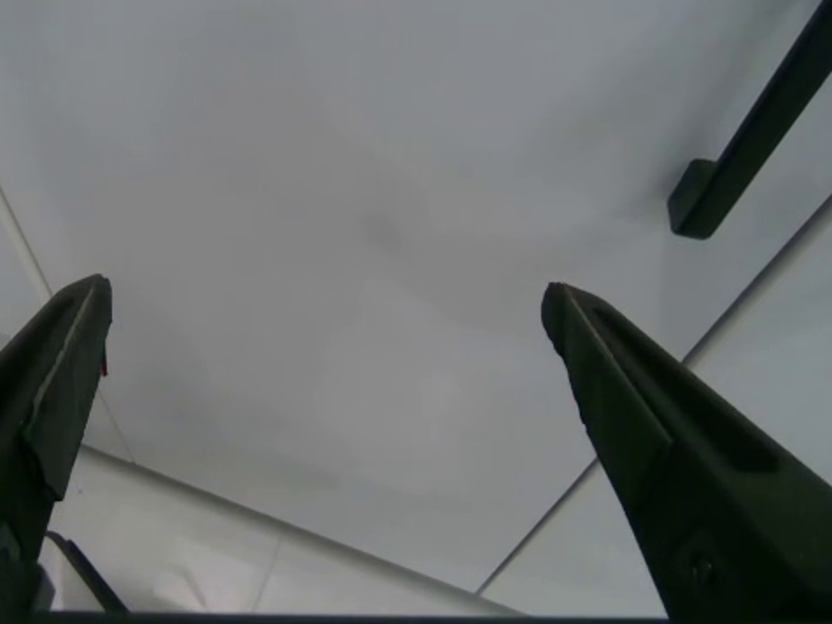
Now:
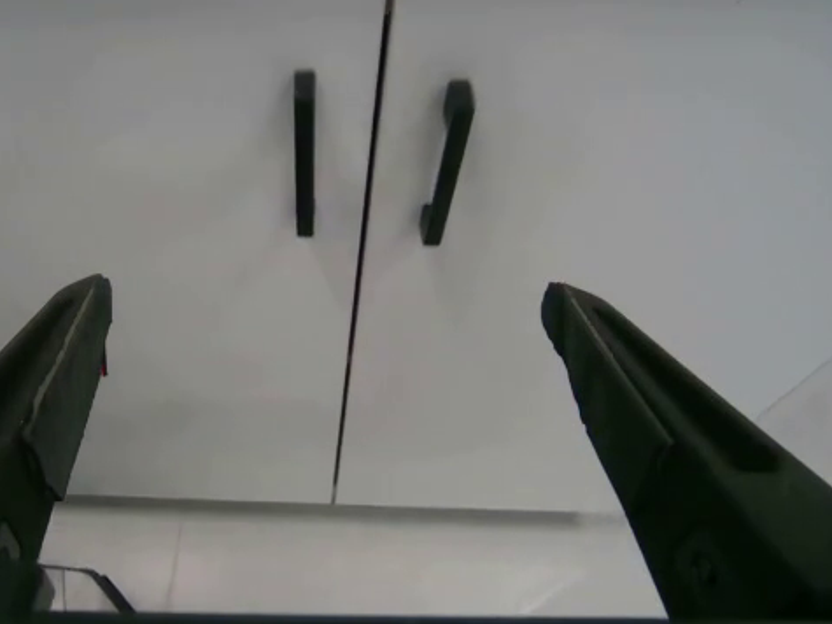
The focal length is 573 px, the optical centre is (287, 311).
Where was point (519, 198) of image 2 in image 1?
out of view
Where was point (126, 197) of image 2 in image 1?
[372, 104]
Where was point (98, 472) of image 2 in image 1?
[204, 461]
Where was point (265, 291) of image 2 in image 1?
[528, 298]
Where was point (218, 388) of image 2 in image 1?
[392, 411]
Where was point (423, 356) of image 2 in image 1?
hidden
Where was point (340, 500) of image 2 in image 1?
[490, 587]
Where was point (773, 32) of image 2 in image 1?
out of view
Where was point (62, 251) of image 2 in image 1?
[248, 174]
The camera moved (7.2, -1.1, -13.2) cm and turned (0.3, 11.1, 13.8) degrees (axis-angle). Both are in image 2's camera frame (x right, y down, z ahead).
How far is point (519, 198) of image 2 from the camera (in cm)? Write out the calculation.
Same point in image 1: out of view, so can't triangulate
Depth ≈ 35.1 cm
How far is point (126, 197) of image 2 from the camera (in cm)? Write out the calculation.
Same point in image 1: (372, 104)
Lens distortion: small
Without the rotation = (372, 104) rotated by (-0.3, -11.1, -13.8) degrees = (210, 107)
Shift in y = 107 - 197 = -90 px
Pixels from centre = 107 - 311 = -204 px
Depth = (focal length · move down - pixels from centre · move ahead) / shift = (573 · (-1.1) - (-204) · (-13.2)) / (-90) = (-630.3 - 2692.8) / (-90) = -3323.1 / (-90) = 36.9 cm
